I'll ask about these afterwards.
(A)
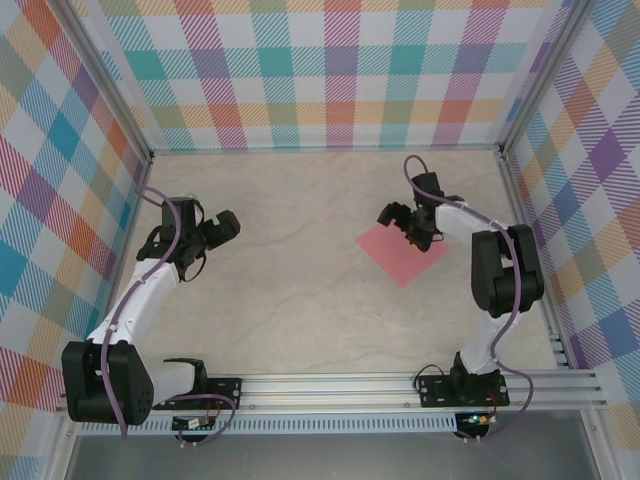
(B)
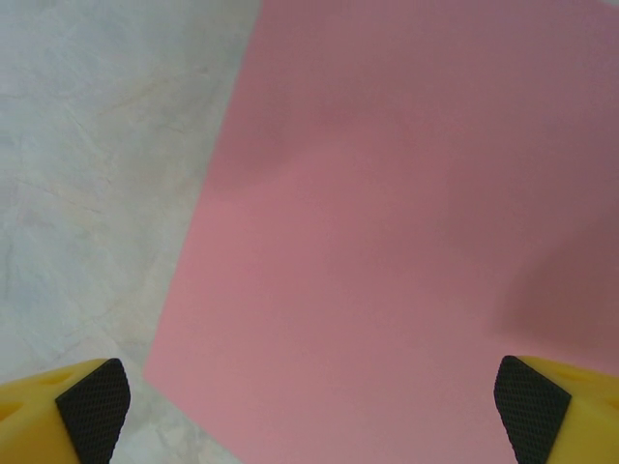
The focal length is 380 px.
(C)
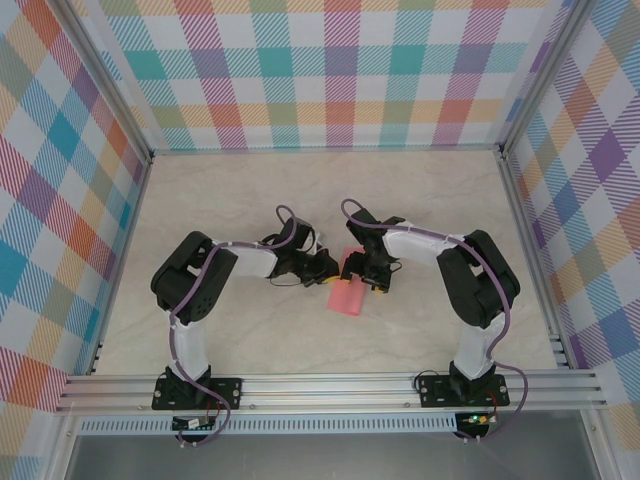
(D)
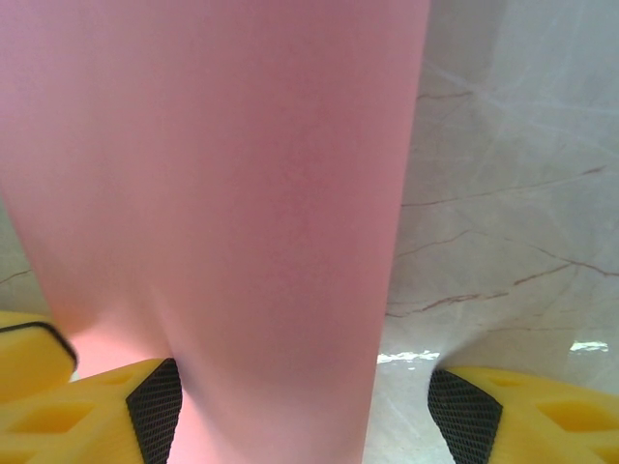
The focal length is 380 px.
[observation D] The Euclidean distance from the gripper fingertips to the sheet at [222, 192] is 2.0 inches.
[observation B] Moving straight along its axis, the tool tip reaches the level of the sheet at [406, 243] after 1.2 inches.
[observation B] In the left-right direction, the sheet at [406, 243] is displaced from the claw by 1.1 inches right.
